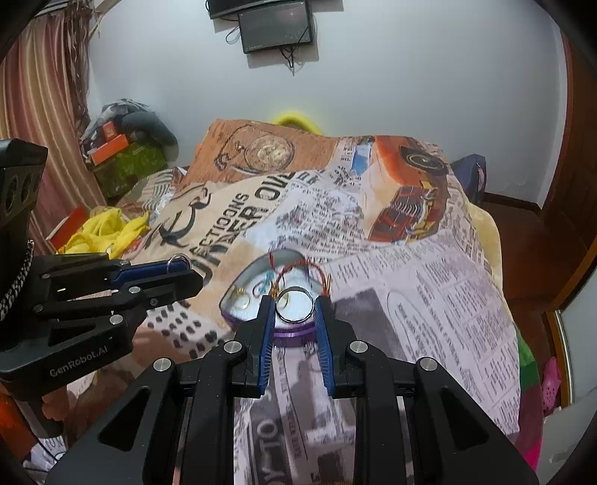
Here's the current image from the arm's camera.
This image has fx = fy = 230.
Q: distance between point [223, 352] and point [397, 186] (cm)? 49.4cm.
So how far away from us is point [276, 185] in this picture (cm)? 37.7cm.
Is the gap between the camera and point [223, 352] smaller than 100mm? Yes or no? Yes.
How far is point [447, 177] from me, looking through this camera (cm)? 45.2cm.
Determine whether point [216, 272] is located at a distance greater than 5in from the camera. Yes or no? Yes.
